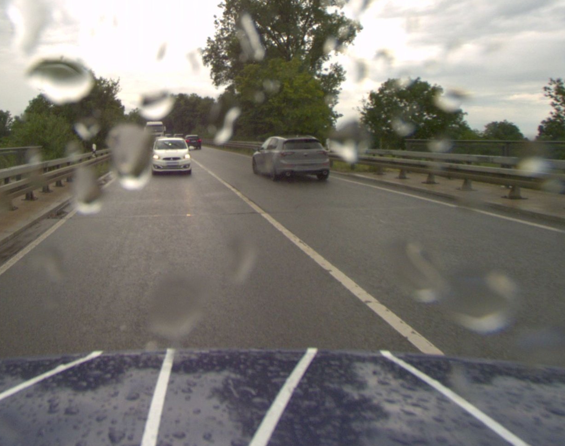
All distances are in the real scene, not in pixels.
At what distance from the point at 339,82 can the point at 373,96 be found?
8.73 metres

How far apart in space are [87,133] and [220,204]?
33.8m

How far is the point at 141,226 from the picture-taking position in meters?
7.49

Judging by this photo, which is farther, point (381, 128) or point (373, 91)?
point (373, 91)

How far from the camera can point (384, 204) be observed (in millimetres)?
10809

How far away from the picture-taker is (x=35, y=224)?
697 cm

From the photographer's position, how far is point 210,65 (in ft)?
191

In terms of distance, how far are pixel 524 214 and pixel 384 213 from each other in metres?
2.30

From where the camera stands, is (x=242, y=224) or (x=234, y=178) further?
(x=234, y=178)

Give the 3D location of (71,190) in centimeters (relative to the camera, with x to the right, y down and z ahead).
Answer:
(-615, -79, 1127)

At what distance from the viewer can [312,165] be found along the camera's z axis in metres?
11.8

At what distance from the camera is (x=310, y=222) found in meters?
8.61

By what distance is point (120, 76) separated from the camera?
3936cm

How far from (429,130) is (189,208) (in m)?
44.4

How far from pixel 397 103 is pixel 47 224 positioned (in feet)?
156

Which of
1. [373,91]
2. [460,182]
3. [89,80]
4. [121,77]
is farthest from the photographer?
[373,91]

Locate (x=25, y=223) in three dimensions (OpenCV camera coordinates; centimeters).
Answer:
(-476, 12, 706)

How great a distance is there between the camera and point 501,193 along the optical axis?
383 inches

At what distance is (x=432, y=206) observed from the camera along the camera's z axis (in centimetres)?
1046

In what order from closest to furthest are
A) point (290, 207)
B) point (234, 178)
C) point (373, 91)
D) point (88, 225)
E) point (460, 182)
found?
point (88, 225) < point (290, 207) < point (460, 182) < point (234, 178) < point (373, 91)

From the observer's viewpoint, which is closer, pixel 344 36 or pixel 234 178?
pixel 234 178

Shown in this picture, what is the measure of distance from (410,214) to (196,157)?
77.5ft

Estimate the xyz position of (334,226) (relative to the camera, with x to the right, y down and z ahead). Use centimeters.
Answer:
(85, 3, 825)
